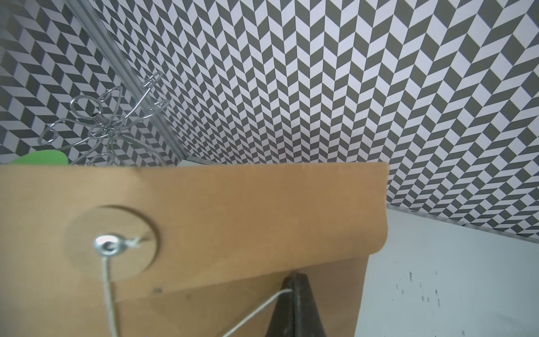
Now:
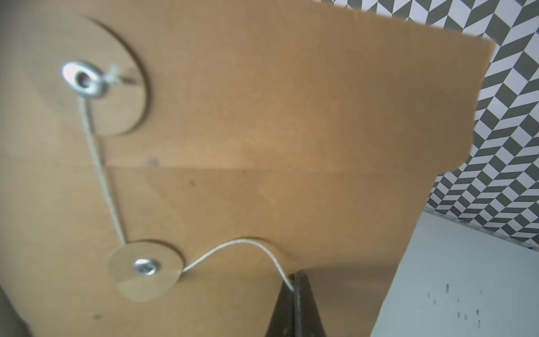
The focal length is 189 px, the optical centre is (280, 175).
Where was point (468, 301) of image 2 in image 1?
[428, 284]
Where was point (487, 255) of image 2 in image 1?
[435, 237]
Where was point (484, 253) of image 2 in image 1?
[433, 236]
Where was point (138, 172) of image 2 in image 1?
moved
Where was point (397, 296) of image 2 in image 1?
[371, 295]
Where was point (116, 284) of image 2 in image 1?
out of view
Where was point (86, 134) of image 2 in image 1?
moved
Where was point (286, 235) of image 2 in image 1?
out of view
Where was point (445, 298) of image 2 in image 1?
[410, 286]
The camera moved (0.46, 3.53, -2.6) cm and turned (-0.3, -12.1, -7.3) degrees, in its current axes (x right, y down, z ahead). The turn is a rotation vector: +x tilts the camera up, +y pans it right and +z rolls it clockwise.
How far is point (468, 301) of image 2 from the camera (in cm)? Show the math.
In image 1: (428, 284)
Lens distortion: small, but non-square pixels can throw off triangulation
Depth: about 37.4 cm
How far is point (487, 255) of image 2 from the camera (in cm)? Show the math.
In image 1: (435, 237)
Lens distortion: small, but non-square pixels can throw off triangulation
Depth: about 41.8 cm
